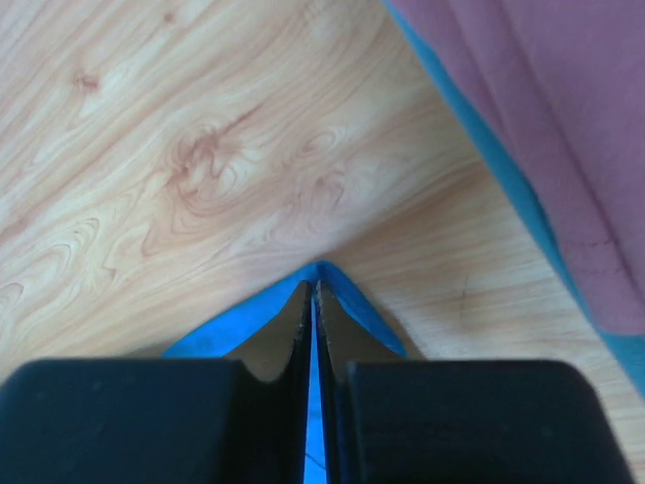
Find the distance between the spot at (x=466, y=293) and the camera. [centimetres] 13.6
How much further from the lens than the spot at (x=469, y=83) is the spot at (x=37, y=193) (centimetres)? 13.1
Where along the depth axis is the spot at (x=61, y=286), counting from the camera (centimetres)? 22.8
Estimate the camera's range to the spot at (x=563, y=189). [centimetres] 7.2
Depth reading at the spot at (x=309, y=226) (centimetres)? 15.3
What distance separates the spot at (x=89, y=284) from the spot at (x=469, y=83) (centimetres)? 21.7
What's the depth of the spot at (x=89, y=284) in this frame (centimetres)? 21.7
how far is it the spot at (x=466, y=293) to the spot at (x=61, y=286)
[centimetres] 22.2
